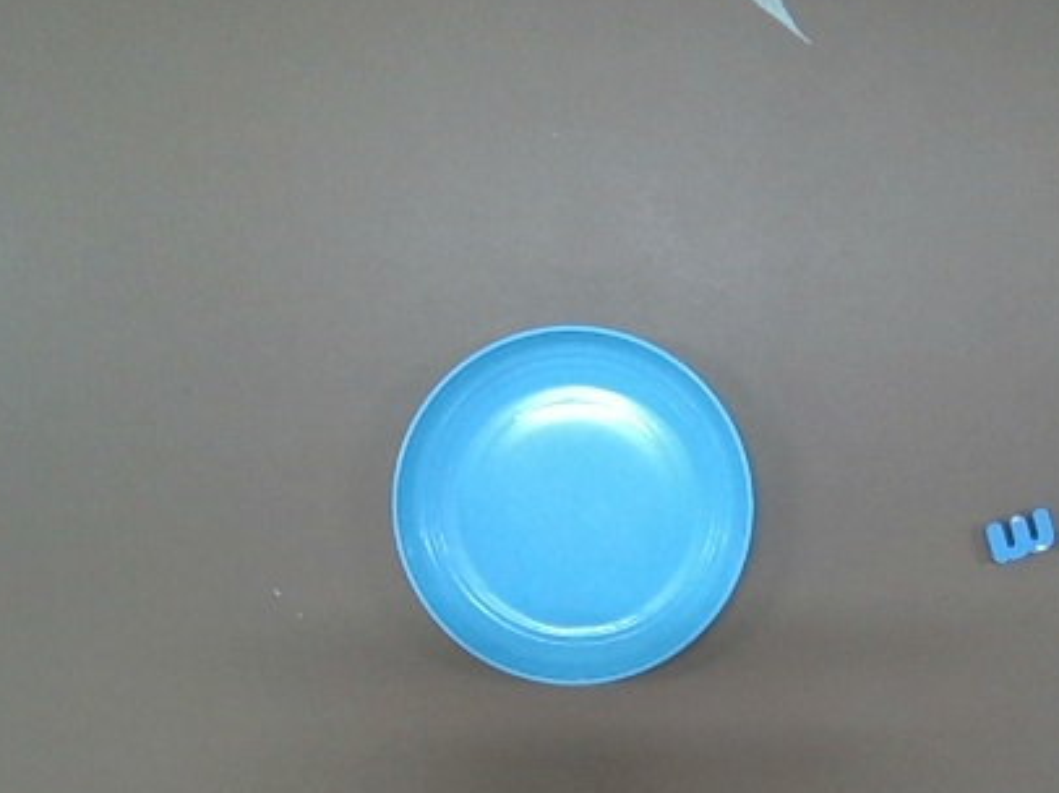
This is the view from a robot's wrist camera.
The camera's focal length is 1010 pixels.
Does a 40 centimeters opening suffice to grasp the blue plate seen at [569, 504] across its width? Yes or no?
yes
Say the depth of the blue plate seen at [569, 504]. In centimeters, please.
56.8
